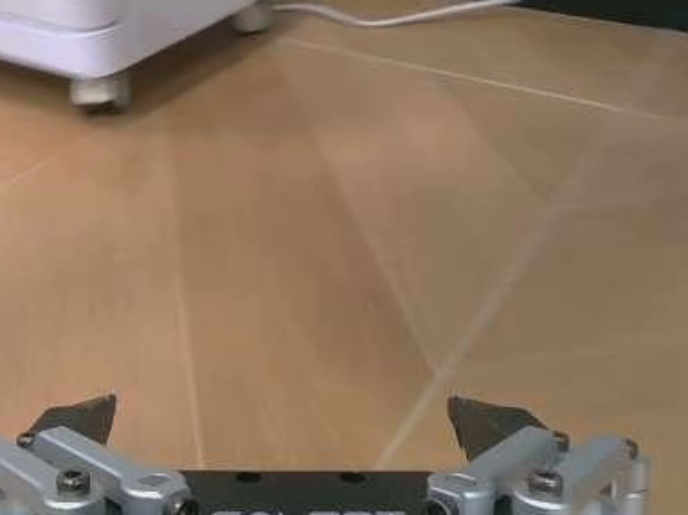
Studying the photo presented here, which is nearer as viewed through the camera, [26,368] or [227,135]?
[26,368]

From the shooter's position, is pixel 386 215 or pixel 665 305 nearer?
pixel 665 305

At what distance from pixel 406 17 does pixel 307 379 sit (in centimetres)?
61.3

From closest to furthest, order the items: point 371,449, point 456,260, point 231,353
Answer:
1. point 371,449
2. point 231,353
3. point 456,260

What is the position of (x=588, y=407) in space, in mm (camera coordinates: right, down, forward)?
(130, 81, 401)

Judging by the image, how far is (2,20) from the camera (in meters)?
0.62

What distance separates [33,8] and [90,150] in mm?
136

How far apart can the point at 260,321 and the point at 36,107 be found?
16.15 inches

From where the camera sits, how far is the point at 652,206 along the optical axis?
0.56 metres

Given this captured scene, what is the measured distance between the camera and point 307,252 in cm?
50.5

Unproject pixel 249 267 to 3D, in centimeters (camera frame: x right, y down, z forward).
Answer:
(-6.7, 0.7, 49.2)

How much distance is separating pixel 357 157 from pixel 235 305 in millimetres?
213

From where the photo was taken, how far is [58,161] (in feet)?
1.98

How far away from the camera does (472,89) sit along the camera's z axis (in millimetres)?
727

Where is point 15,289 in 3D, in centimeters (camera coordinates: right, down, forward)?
(-22.8, 2.2, 46.4)

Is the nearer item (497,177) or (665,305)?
(665,305)

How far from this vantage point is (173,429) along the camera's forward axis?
0.38 m

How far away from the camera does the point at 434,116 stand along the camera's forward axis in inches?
26.78

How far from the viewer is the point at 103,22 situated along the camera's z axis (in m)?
0.59

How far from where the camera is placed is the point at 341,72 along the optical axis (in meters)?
0.76

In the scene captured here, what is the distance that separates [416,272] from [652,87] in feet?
1.28

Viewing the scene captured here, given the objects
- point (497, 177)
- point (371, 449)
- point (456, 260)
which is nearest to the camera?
point (371, 449)

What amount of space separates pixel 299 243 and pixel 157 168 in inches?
6.63
